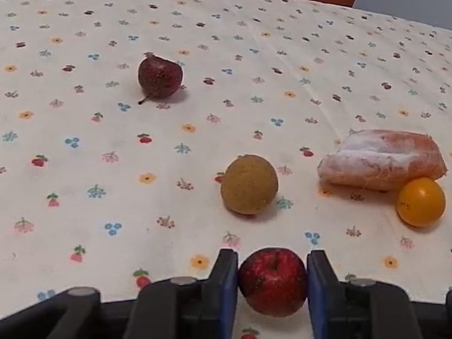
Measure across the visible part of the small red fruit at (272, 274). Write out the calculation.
True size: about 2.2 cm
Edge pixels: (272, 247), (272, 317)
Size in pixels = 317 - 247 = 70 px
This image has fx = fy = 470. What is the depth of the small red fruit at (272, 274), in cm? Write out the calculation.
Distance from the camera = focal length * true size / size in pixels = 470 * 2.2 / 70 = 14.8 cm
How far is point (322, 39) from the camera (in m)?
0.395
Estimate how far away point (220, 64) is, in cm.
31.3
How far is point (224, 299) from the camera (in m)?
0.110
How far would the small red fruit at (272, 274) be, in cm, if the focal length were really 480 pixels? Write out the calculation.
Distance from the camera = focal length * true size / size in pixels = 480 * 2.2 / 70 = 15.1 cm
